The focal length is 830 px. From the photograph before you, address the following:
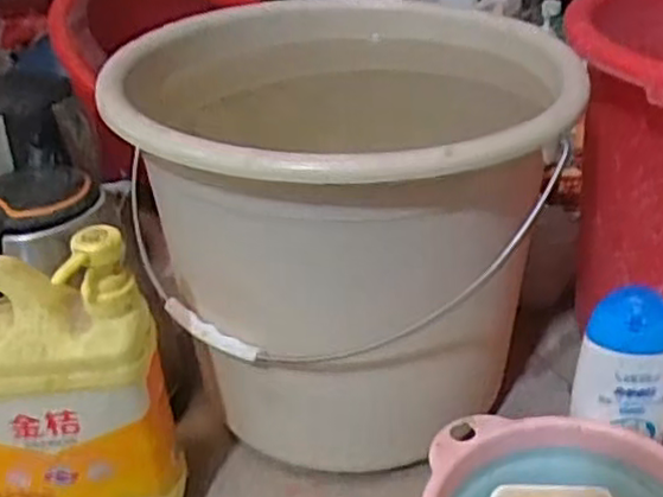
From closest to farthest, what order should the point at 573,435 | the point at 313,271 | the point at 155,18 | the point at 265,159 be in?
the point at 265,159 < the point at 313,271 < the point at 573,435 < the point at 155,18

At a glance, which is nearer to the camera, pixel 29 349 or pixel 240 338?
pixel 29 349

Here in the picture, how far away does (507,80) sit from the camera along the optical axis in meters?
0.672

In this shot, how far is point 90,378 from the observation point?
0.526 meters

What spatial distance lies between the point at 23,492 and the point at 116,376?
124 millimetres

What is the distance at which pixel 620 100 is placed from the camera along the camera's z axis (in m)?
0.573

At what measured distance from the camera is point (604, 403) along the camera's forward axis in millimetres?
566

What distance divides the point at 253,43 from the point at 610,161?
12.76 inches

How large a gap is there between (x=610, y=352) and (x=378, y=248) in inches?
7.14

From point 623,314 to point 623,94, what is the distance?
0.153 metres

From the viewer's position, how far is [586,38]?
1.886 ft

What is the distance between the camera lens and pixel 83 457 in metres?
0.558

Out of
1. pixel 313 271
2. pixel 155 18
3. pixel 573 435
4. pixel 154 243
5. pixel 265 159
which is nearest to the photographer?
pixel 265 159

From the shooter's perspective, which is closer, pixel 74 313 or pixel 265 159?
pixel 265 159

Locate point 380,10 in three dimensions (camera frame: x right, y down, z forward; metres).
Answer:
(0.043, -0.208, 0.736)

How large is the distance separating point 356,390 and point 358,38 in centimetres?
33.9

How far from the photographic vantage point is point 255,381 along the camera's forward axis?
24.23 inches

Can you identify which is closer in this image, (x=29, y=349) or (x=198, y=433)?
(x=29, y=349)

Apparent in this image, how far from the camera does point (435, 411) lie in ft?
1.979

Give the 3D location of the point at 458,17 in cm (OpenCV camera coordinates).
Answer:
(10.7, -19.3, 69.8)

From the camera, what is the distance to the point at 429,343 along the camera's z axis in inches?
21.97

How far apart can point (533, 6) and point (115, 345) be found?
1050 millimetres

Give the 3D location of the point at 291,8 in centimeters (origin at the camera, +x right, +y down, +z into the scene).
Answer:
(-3.4, -21.0, 74.6)
